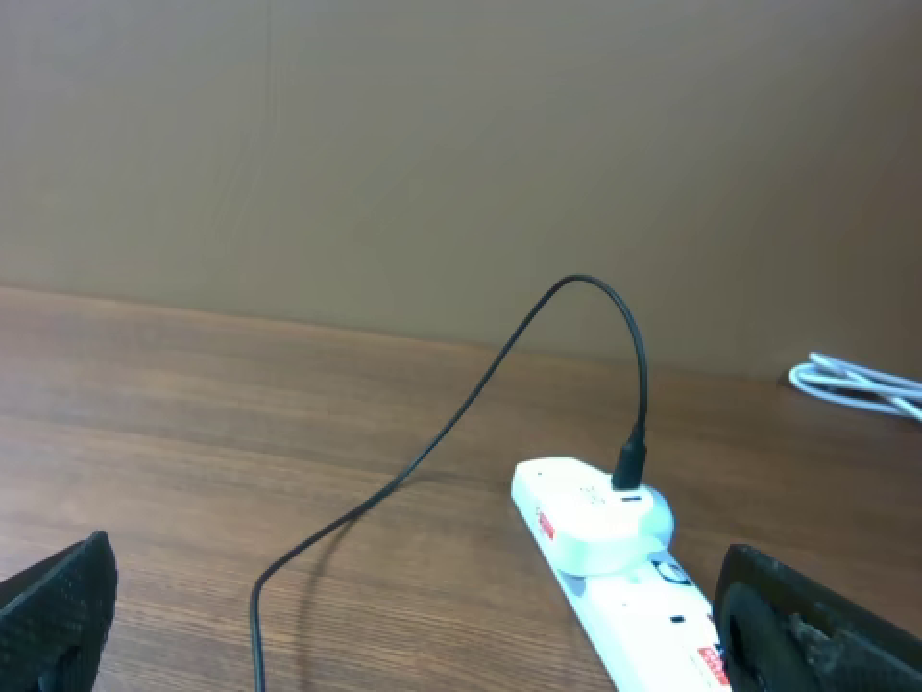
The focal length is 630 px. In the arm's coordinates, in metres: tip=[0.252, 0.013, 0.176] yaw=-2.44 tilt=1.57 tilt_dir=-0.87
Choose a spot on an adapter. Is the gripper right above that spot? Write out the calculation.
Adapter: pixel (592, 519)
Spot straight below the gripper: below the picture
Offset right in the picture ~ 0.098 m
Offset up in the picture ~ 0.176 m
Picture right, in the arm's axes = (cos(yaw), sin(yaw)) = (cos(-2.44), sin(-2.44)) = (-0.764, -0.645)
Picture up, in the arm's axes = (-sin(yaw), cos(yaw)) = (0.645, -0.764)
Move = offset right * picture right + offset up * picture up = 0.098 * (-0.764, -0.645) + 0.176 * (0.645, -0.764) = (0.039, -0.198) m
New position = tip + move = (0.252, 0.013) + (0.039, -0.198) = (0.291, -0.185) m
Length of the move = sqrt(0.039**2 + (-0.198)**2) = 0.202 m
Lined up (within 0.02 m)? 0.202 >= 0.02, so no
